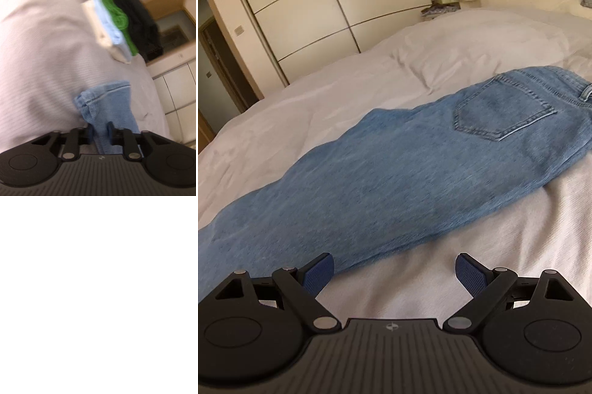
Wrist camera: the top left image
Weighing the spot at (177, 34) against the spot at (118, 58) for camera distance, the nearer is the spot at (118, 58).
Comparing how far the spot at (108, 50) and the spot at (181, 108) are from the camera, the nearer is the spot at (108, 50).
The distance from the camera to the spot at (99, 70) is 21 cm.
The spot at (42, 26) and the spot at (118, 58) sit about 31 cm from each other.
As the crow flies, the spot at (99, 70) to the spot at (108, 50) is 14 cm.
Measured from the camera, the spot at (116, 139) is 10 cm away.
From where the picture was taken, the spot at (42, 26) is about 13 cm away.
